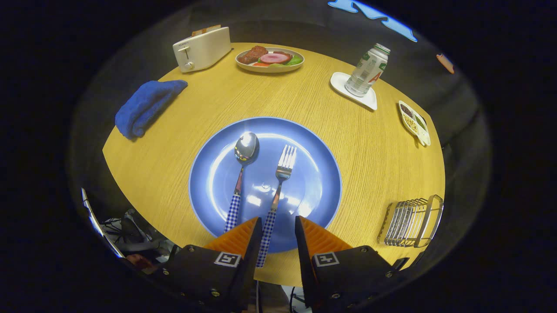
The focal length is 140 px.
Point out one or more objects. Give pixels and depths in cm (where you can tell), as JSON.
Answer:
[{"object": "fork", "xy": [278, 191]}, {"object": "spoon", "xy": [240, 178]}, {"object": "white toaster", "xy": [203, 49]}, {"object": "desk", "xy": [173, 131], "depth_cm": 20.6}, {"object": "white coaster", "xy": [370, 100], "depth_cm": 27.7}, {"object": "bottle", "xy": [367, 70], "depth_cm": 20.5}]

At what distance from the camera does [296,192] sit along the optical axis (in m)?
0.188

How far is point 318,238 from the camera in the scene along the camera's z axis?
9.8cm

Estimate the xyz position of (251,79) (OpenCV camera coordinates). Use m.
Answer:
(-0.068, -0.211, 0.262)

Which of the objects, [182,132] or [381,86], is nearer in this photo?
[182,132]

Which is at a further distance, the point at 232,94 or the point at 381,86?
the point at 381,86

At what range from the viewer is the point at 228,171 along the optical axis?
0.621 feet

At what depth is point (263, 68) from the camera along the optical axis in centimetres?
25.9

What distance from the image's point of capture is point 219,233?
0.141 meters

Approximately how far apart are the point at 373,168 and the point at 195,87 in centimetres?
43.3

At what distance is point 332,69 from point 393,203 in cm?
42.2

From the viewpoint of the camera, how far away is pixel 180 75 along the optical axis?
11.14 inches

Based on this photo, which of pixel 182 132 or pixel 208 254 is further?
pixel 182 132

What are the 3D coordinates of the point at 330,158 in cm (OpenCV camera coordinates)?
(6.7, -0.6, 19.1)

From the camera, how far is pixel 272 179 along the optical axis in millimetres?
191

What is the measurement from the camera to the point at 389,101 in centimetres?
30.0

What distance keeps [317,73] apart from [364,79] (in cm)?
12.5

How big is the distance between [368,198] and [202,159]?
26.5 centimetres
